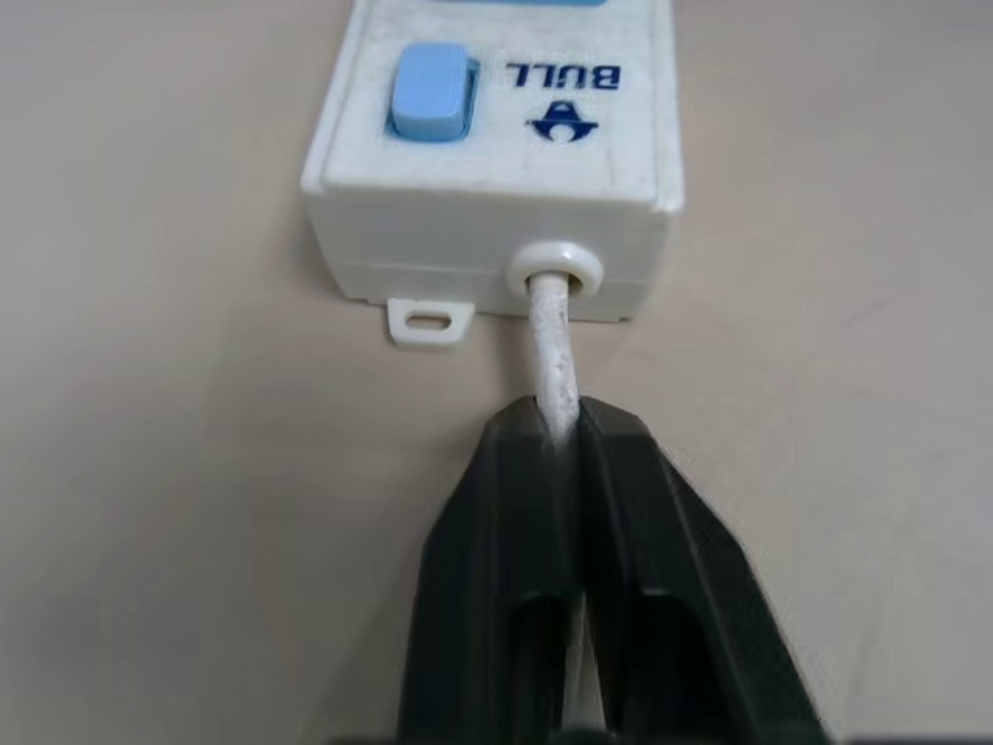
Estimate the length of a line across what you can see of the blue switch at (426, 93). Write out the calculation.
Real span ≈ 1.3 cm
Endpoints: (393, 93), (472, 93)
Span in pixels = 472 - 393 = 79 px
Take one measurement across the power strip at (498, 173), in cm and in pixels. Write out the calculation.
Real span ≈ 5.9 cm
Endpoints: (303, 173), (681, 173)
Span in pixels = 681 - 303 = 378 px
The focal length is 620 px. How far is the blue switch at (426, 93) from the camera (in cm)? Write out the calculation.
Depth = focal length × real span / span in pixels = 620 × 1.3 / 79 = 10.2 cm
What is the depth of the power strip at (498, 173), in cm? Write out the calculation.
Depth = focal length × real span / span in pixels = 620 × 5.9 / 378 = 9.7 cm
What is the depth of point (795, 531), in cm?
9.9
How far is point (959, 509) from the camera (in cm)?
10.0
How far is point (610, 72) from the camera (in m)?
0.103
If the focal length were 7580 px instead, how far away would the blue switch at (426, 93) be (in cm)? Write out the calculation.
Depth = focal length × real span / span in pixels = 7580 × 1.3 / 79 = 124.7 cm
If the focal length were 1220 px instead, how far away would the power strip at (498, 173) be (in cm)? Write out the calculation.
Depth = focal length × real span / span in pixels = 1220 × 5.9 / 378 = 19.0 cm
